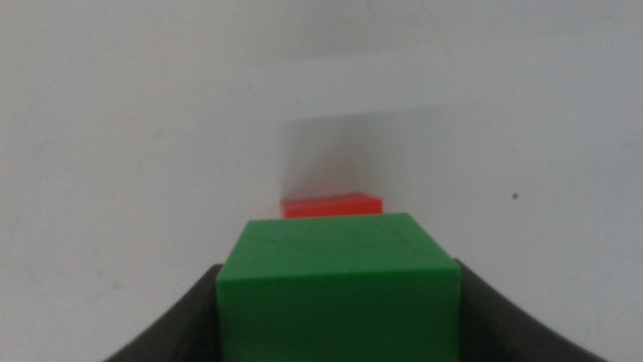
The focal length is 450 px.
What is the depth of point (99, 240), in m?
0.260
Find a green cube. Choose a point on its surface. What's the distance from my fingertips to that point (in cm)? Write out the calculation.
Where the fingertips would meet: at (336, 299), depth ~ 11.9 cm
Green cube: at (338, 286), depth ~ 10.1 cm
Ahead = object depth - fingertip depth = 10.1 - 11.9 = -1.8 cm
Right of the fingertips ~ 0.0 cm
Down from the fingertips ~ -0.8 cm
Total distance = sqrt(ahead**2 + right**2 + down**2) = sqrt((-1.8)**2 + 0.0**2 + (-0.8)**2) = 2.0 cm
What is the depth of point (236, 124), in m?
0.268
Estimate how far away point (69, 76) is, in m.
0.254
